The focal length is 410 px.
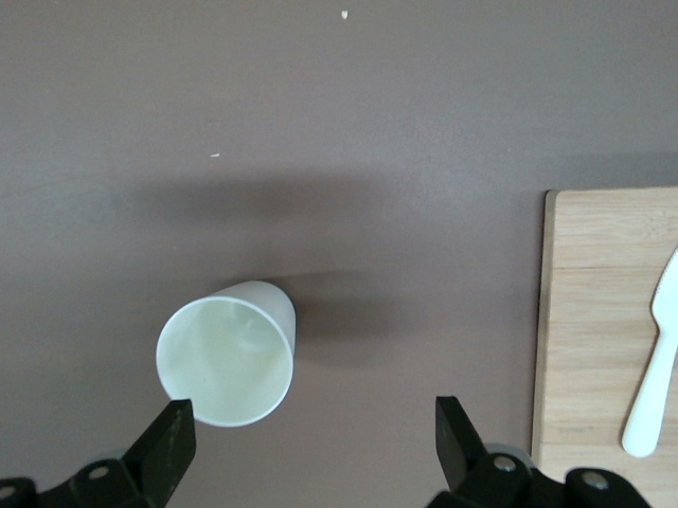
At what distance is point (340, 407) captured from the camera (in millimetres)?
314

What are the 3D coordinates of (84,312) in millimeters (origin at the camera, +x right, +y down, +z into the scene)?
(-195, 43, 308)

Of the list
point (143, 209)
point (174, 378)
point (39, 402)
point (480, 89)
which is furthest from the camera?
point (39, 402)

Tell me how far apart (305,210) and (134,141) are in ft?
0.425

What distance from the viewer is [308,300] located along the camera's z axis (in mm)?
301

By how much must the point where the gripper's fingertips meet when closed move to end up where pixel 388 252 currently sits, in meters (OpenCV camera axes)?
(0.044, -0.062, 0.129)

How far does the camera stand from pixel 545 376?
0.290 meters

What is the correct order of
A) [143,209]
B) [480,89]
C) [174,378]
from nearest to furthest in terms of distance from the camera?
[174,378]
[480,89]
[143,209]

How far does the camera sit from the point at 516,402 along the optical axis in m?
0.308

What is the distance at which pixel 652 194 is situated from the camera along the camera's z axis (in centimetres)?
26.4

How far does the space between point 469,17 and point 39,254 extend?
346 mm

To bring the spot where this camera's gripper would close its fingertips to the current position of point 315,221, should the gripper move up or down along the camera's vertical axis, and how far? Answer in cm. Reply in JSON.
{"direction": "up", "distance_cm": 8.4}

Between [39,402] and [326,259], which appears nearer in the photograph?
[326,259]

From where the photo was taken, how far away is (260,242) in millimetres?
294

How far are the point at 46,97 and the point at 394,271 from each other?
10.72 inches

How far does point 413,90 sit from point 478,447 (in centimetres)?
22.9

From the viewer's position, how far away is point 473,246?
0.949 feet

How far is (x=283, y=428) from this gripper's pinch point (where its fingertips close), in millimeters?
175

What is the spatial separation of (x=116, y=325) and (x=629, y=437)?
38.4 centimetres

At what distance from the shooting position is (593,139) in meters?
0.274

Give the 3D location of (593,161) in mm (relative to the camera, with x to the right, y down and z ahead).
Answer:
(172, -64, 276)

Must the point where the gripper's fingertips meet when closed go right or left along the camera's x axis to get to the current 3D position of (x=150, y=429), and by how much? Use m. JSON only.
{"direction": "left", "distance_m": 0.048}

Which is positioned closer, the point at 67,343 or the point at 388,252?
the point at 388,252

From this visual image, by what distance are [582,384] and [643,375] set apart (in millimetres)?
42

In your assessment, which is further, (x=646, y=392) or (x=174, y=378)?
(x=646, y=392)

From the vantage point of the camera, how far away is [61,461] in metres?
0.330

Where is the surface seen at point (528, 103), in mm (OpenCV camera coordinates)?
(125, -102, 272)
